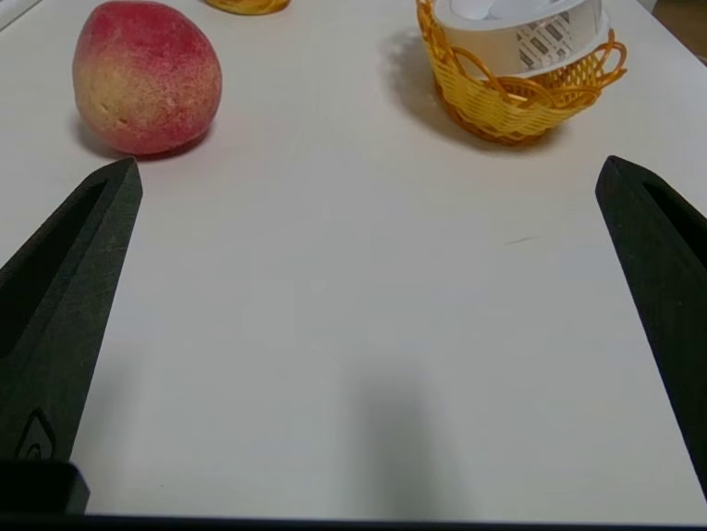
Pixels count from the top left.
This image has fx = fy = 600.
The real width of the peach located at (144, 60) is roughly 7.1 centimeters.
The nearer to the camera, of the peach located at (144, 60) and the basket located at (509, 108), is the peach.
